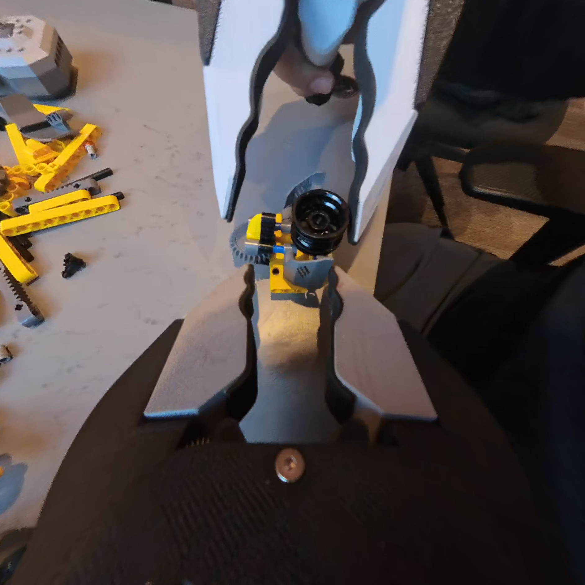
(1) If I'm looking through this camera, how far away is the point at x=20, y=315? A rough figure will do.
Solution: 15 centimetres
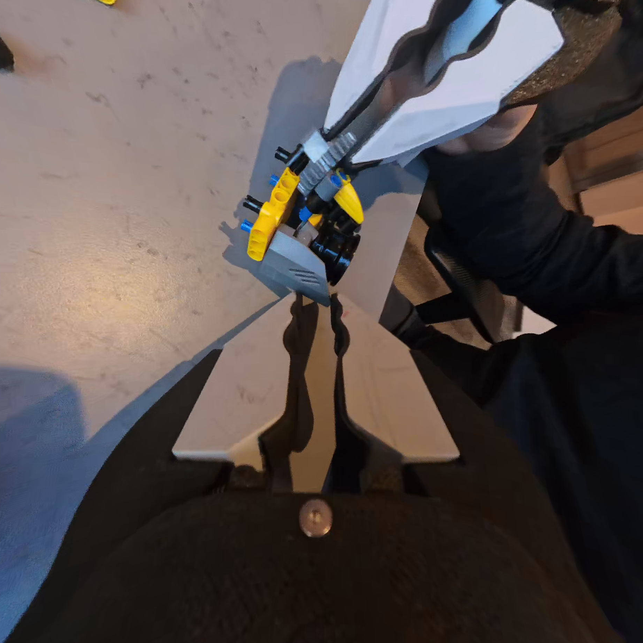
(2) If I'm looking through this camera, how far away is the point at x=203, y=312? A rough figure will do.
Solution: 12 centimetres
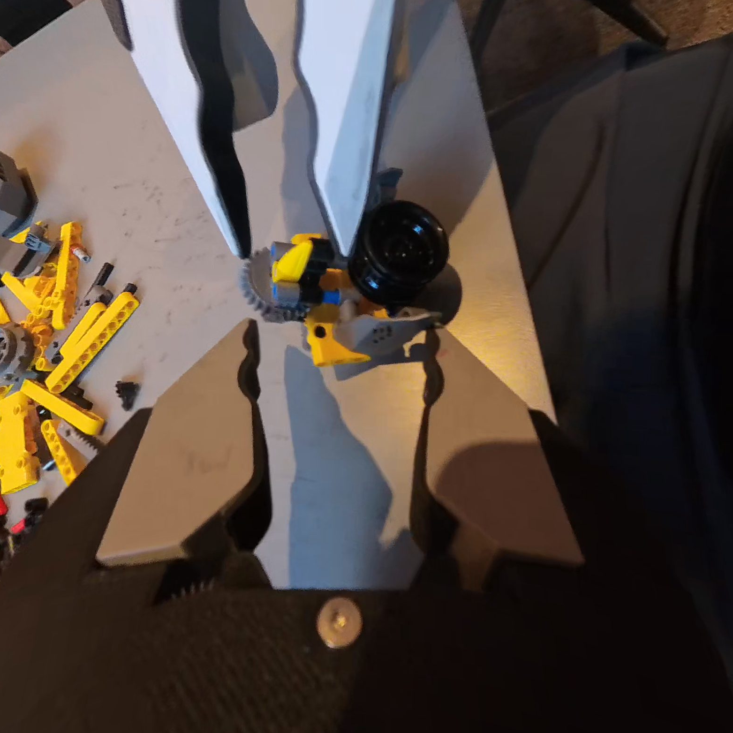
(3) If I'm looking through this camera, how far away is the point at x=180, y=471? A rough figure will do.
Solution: 7 centimetres
